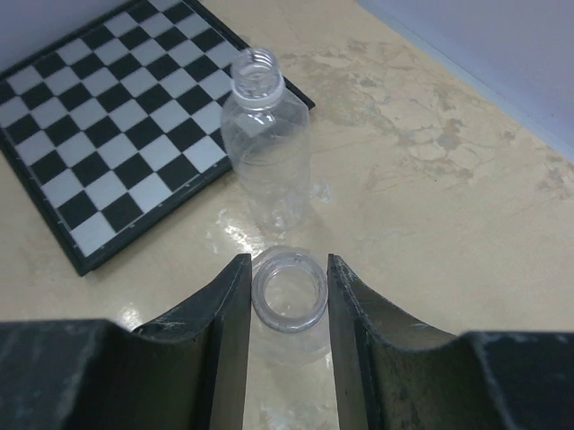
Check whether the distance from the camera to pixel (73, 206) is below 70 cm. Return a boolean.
True
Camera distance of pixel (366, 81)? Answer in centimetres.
Roughly 45.6 cm
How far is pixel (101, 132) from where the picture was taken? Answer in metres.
Roughly 0.411 m
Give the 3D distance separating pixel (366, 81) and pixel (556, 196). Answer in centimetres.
Roughly 26.1 cm
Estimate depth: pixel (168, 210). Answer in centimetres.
Roughly 37.3 cm
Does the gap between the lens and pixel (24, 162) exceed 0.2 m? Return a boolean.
True
